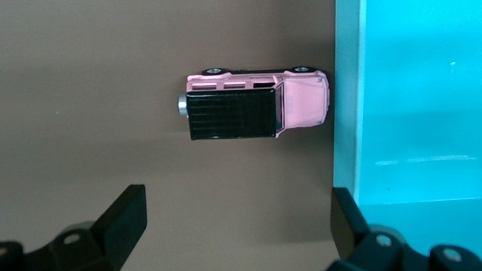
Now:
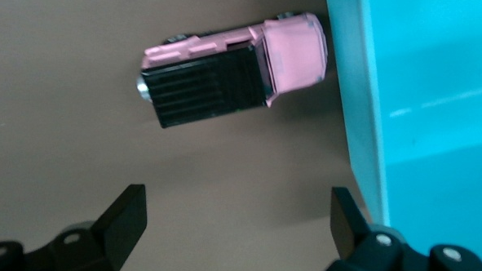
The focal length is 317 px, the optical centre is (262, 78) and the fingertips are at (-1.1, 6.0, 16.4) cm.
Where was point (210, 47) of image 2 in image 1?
[240, 84]
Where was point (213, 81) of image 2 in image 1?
[239, 110]
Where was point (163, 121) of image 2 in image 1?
[193, 134]
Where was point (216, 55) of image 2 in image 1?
[245, 91]
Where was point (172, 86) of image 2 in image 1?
[207, 109]
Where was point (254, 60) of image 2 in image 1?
[272, 101]
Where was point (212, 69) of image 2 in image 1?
[240, 101]
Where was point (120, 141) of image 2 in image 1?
[147, 143]
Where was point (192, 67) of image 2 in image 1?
[226, 97]
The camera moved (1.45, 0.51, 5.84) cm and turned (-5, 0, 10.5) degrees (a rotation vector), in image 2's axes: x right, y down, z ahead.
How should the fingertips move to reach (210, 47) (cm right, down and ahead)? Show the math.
Match in image 1: (240, 84)
Lens distortion: small
Corrected for the turn = (240, 84) rotated by (5, 0, -10.5) degrees = (239, 60)
Disparity in x = 239 - 210 = 29 px
Pixels from centre = 239 - 262 = -23 px
Depth = (focal length × move right - pixels from centre × move ahead) / disparity = (317 × 1.45 - (-23) × 5.84) / 29 = (459.65 - (-134.32)) / 29 = 593.97 / 29 = 20.5 cm
Right of the camera = (x - centre x) × depth / focal length = (210 - 262) × 20.5 / 317 = -3.4 cm
Down from the camera = (y - centre y) × depth / focal length = (47 - 78) × 20.5 / 317 = -2.0 cm
Offset = (right, down, depth) - fingertips = (-3.4, -2.0, 20.5) - (-1.1, 6.0, 16.4) = (-2.3, -8.0, 4.1) cm
Between the fingers? no
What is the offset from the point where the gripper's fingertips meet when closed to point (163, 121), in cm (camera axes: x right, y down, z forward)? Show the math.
Match in image 1: (193, 134)
Lens distortion: small
Corrected for the turn = (193, 134) rotated by (5, 0, -10.5) degrees = (203, 117)
Disparity in x = 203 - 163 = 40 px
Pixels from centre = 203 - 262 = -59 px
Depth = (focal length × move right - pixels from centre × move ahead) / disparity = (317 × 1.45 - (-59) × 5.84) / 40 = (459.65 - (-344.56)) / 40 = 804.21 / 40 = 20.1 cm
Right of the camera = (x - centre x) × depth / focal length = (163 - 262) × 20.1 / 317 = -6.3 cm
Down from the camera = (y - centre y) × depth / focal length = (121 - 78) × 20.1 / 317 = 2.7 cm
Offset = (right, down, depth) - fingertips = (-6.3, 2.7, 20.1) - (-1.1, 6.0, 16.4) = (-5.2, -3.3, 3.7) cm
Between the fingers? no
